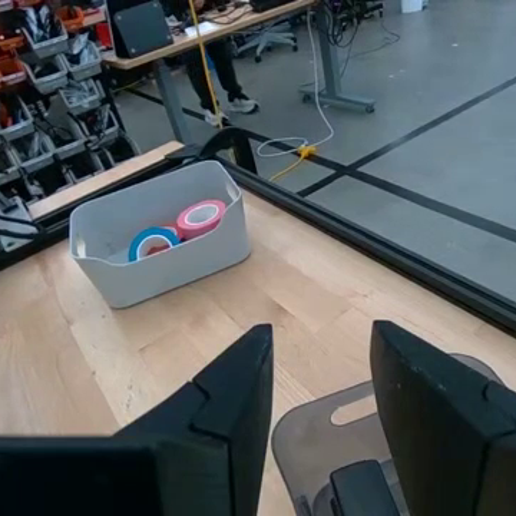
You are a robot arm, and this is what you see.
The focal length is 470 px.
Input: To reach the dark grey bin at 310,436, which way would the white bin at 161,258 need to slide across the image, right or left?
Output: right
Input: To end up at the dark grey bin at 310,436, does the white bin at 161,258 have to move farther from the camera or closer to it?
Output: closer
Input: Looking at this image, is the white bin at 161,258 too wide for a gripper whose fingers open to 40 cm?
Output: No.
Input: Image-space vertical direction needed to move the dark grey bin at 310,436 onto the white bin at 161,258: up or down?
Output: up
